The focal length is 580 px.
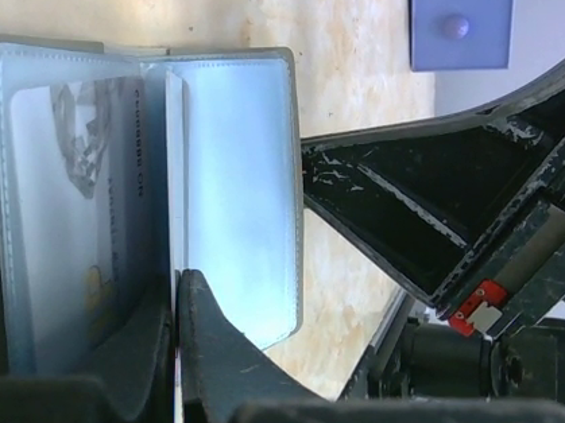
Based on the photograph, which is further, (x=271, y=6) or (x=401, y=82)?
(x=401, y=82)

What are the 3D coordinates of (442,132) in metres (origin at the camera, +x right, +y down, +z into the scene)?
(0.052, -0.026, 0.205)

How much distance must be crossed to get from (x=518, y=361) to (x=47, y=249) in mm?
419

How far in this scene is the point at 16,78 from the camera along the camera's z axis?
0.09 m

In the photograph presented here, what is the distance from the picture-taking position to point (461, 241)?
0.20 metres

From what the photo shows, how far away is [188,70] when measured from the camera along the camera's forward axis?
15.5 cm

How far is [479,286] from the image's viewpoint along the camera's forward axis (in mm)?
196

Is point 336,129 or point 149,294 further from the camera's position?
point 336,129

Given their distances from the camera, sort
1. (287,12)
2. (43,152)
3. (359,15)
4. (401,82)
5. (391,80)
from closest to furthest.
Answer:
(43,152)
(287,12)
(359,15)
(391,80)
(401,82)

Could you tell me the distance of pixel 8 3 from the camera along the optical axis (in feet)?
0.36

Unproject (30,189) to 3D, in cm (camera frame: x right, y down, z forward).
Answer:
(-4.4, -0.4, 9.7)

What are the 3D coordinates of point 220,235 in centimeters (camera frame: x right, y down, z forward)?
(-1.9, 0.7, 17.8)

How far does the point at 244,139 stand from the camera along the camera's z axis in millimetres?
183

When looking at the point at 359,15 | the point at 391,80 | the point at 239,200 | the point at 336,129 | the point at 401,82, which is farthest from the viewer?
the point at 401,82

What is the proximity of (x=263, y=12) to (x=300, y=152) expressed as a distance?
0.06 meters

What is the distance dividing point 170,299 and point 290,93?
10.1 cm

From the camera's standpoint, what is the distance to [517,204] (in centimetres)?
19.3

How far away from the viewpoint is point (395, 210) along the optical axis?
216 mm

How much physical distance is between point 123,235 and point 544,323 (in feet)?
1.32

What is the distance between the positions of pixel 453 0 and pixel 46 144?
0.47 meters

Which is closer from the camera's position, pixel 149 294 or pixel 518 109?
pixel 149 294

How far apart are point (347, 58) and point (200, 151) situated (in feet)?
0.67

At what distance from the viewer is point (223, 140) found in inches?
6.84
